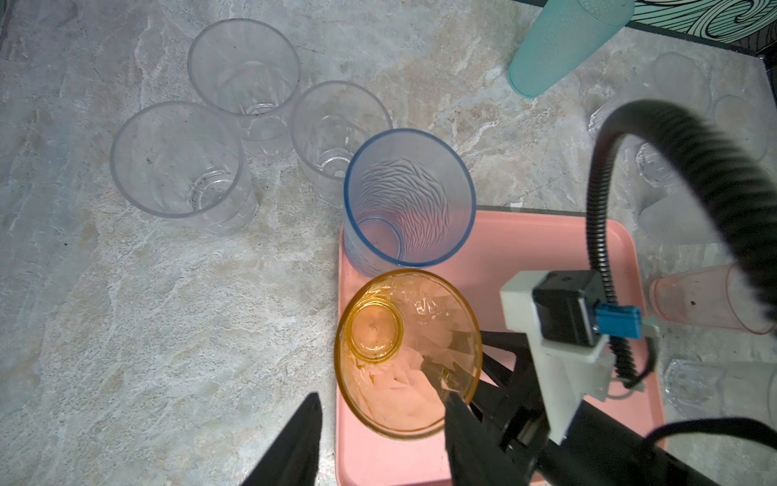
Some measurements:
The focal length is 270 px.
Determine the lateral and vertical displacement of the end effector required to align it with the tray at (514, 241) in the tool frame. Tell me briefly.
It's 6.3 inches to the right and 2.2 inches down.
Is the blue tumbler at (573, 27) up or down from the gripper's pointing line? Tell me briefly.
Move the gripper up.
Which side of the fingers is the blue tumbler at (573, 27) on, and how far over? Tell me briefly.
For the blue tumbler at (573, 27): 7.9 inches to the right.
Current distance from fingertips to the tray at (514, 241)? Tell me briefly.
11.4 inches in a straight line.
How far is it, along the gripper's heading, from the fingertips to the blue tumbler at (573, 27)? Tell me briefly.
Estimated 11.6 inches.
